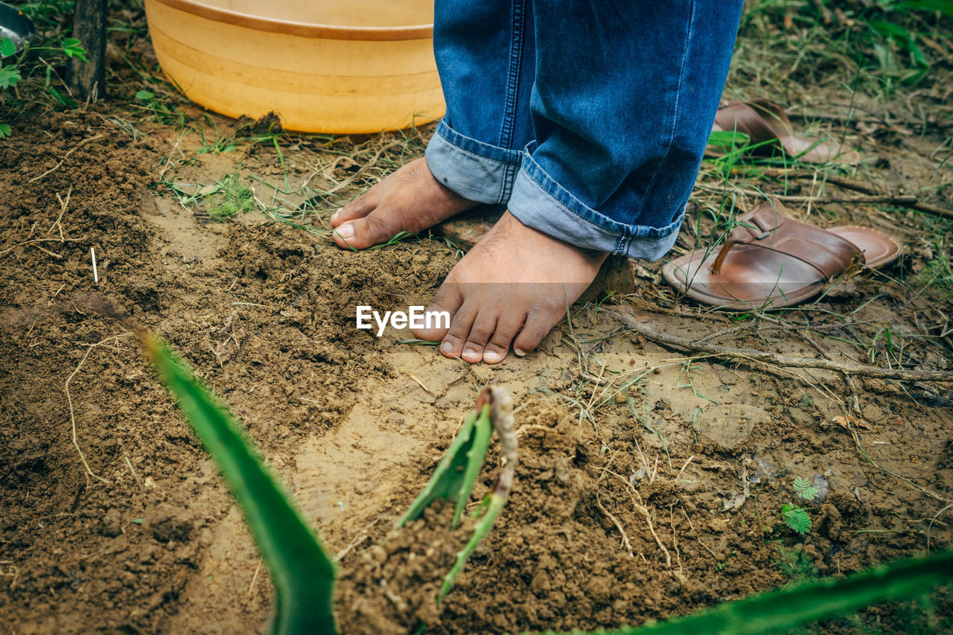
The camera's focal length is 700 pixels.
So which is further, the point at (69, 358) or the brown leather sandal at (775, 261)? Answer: the brown leather sandal at (775, 261)
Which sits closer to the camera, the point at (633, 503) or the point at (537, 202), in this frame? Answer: the point at (633, 503)
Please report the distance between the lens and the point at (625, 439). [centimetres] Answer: about 57.9 cm
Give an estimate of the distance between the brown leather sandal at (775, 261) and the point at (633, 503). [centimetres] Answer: about 37.1 cm
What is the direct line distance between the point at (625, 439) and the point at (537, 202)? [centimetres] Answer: about 22.3 cm
